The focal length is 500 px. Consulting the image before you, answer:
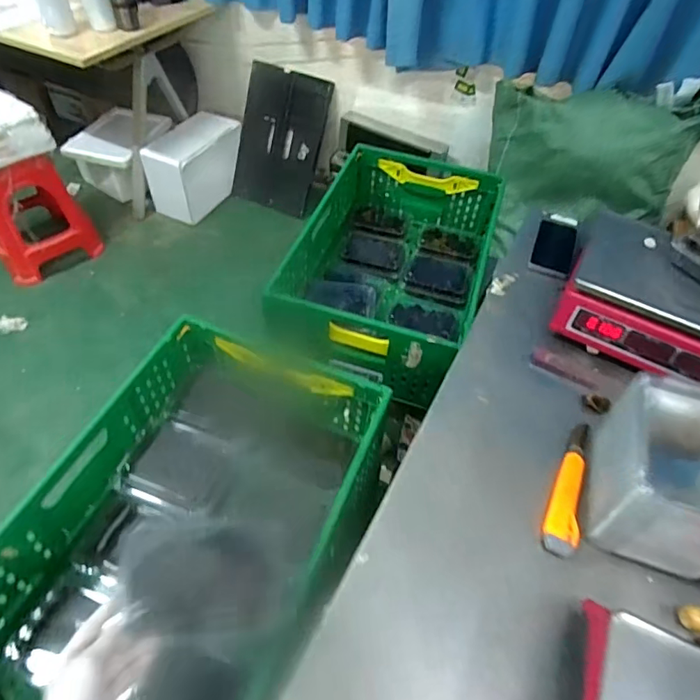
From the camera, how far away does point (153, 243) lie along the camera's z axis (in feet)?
7.058

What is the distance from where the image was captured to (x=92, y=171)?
2.260 metres

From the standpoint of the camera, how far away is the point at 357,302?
1.061 meters

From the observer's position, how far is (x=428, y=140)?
7.423ft

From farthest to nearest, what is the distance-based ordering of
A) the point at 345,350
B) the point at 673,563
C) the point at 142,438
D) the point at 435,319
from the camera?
the point at 435,319, the point at 345,350, the point at 142,438, the point at 673,563

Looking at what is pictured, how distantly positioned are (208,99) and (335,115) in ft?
2.133

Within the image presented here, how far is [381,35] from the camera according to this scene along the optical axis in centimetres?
185.7

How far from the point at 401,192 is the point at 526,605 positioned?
3.684ft

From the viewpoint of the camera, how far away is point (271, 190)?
8.008 ft

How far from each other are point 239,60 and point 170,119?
1.354 feet

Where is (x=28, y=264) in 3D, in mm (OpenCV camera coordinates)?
(-1187, -315, 1827)

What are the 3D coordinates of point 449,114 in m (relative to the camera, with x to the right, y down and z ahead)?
(0.439, -1.036, 2.179)

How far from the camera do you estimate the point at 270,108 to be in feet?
7.501

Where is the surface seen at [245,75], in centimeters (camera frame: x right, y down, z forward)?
(-48.2, -127.2, 229.5)

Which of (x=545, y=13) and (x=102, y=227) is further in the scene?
(x=102, y=227)

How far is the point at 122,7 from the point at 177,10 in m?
0.362

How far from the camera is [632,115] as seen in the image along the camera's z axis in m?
1.742

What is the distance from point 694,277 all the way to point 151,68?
2196 millimetres

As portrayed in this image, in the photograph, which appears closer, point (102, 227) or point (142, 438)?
point (142, 438)

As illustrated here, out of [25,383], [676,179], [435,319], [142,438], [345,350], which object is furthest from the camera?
[676,179]

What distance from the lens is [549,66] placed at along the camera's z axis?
1844mm

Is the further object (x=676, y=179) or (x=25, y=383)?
(x=676, y=179)

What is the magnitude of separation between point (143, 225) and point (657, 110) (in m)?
2.103
